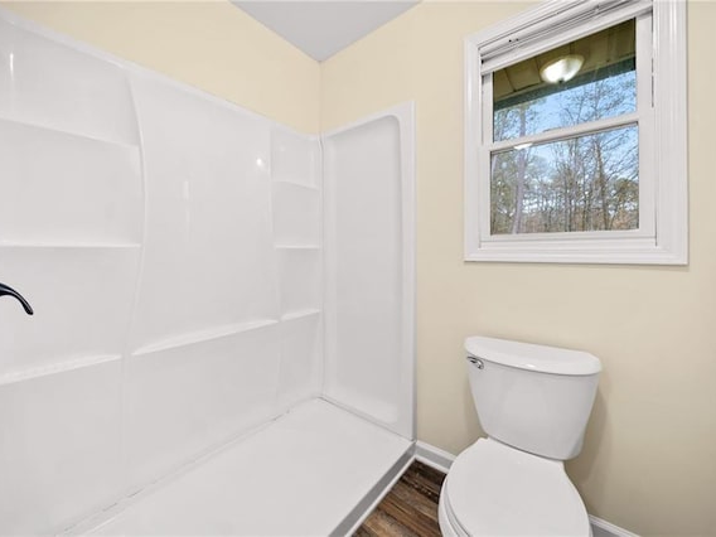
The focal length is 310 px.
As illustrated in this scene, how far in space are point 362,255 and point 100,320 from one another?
1.27 metres

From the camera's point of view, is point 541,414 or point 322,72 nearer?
point 541,414

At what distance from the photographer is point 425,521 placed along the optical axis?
4.01 feet

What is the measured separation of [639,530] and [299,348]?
1.65m

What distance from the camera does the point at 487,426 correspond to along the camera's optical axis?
1180mm

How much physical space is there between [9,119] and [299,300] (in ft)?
4.51

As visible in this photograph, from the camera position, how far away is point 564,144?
1.25m

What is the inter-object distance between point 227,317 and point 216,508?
2.57 feet

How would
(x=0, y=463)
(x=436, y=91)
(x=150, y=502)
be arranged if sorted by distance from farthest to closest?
(x=436, y=91), (x=150, y=502), (x=0, y=463)

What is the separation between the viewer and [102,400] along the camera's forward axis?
1147 mm

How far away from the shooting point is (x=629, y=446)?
109 cm

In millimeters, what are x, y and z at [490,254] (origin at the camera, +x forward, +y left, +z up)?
(1361, -592, 65)

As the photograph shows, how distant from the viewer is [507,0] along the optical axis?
1296 millimetres

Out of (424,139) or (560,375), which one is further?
(424,139)

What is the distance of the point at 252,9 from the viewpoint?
5.27 ft

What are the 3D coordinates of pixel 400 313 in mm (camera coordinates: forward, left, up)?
(1722, -238, -252)

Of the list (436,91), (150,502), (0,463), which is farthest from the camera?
(436,91)

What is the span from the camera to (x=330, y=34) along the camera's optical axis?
1.79m

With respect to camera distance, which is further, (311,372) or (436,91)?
(311,372)

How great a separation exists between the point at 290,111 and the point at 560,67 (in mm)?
1392

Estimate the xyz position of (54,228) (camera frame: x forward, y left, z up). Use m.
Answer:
(1.05, 1.05, 0.14)

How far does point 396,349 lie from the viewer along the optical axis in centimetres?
173

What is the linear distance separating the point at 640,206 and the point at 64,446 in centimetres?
221
